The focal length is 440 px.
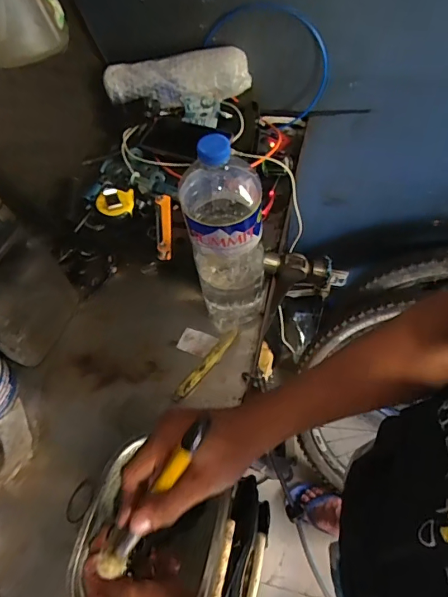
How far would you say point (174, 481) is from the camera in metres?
0.370

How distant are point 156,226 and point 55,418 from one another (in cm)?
30.6

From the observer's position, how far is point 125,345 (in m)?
0.663

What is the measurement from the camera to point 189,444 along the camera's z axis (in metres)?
0.372

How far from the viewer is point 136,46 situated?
835 millimetres

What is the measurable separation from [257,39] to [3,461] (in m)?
0.754

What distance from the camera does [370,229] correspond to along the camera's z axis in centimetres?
108.1

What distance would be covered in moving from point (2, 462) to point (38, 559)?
0.409 ft

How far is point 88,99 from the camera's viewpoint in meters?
0.734

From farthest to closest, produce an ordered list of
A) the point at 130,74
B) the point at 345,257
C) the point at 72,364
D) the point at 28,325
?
the point at 345,257 > the point at 130,74 > the point at 72,364 > the point at 28,325

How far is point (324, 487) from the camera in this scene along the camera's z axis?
49.20 inches

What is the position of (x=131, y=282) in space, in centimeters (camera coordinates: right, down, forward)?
(-14.8, -2.7, 70.8)

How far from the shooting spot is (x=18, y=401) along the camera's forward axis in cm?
62.6

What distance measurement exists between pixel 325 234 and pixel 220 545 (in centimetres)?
77.0

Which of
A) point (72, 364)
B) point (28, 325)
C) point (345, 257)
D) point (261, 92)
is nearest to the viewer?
point (28, 325)

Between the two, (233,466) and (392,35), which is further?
(392,35)

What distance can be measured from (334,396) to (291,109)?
625 mm

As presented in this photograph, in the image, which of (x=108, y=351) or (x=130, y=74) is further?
(x=130, y=74)

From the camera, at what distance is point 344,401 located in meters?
0.409

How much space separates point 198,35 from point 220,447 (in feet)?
2.314

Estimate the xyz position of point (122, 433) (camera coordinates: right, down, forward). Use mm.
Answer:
(-135, 180, 599)

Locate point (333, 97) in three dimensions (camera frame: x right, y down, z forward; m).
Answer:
(0.202, -0.371, 0.797)

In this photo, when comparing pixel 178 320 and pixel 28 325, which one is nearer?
pixel 28 325
